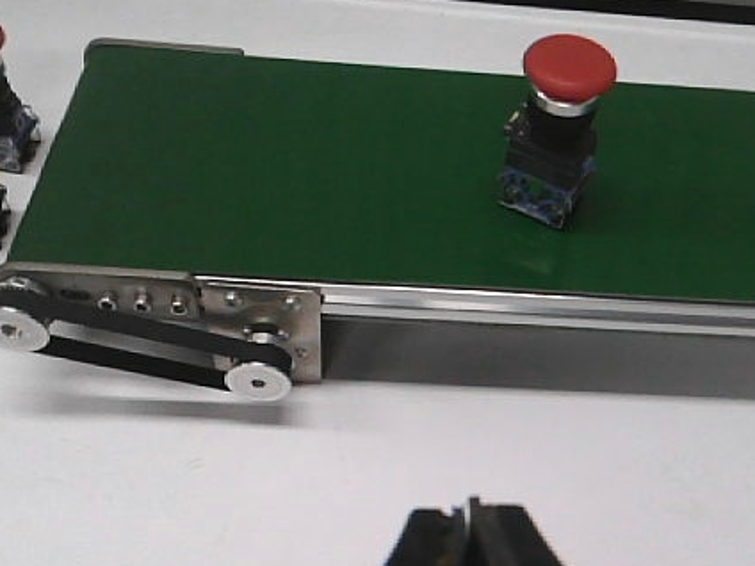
the red button near x=570, y=66 grip opening (meters)	0.04
